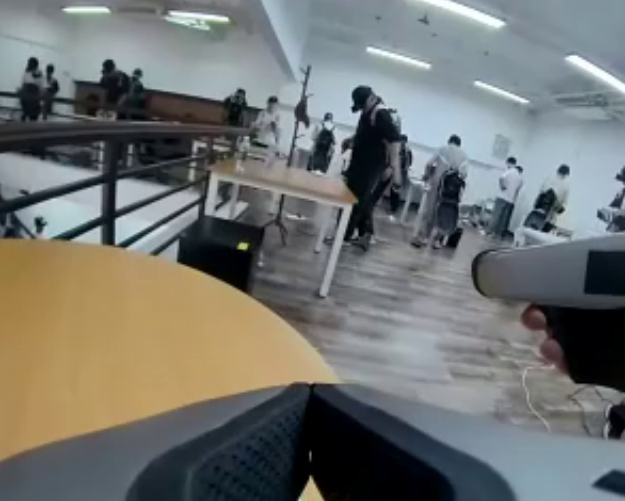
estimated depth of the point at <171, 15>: 4.87 m
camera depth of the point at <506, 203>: 5.64 m
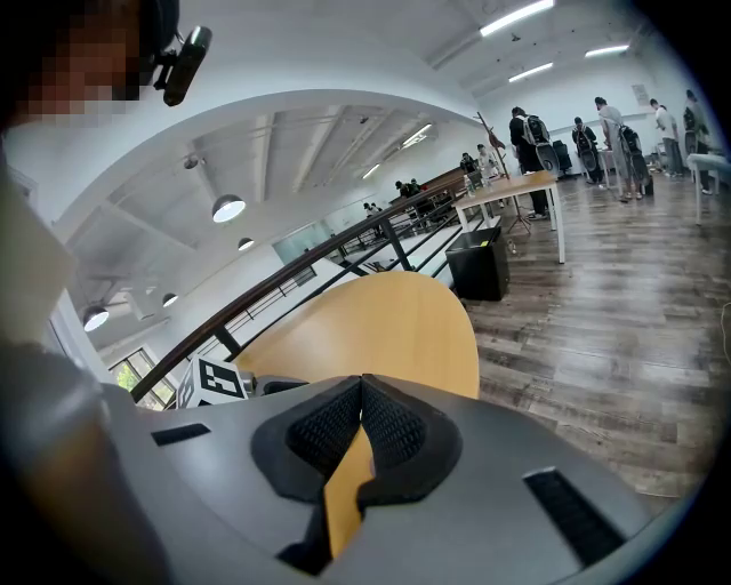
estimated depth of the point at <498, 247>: 1.09 m
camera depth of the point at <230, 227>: 4.78 m
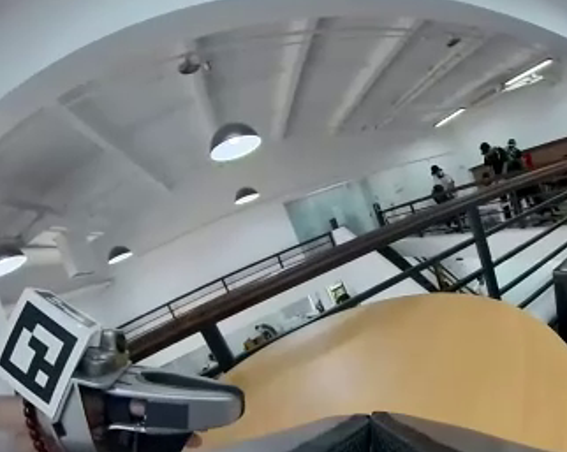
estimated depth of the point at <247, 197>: 5.60 m
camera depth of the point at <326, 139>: 6.80 m
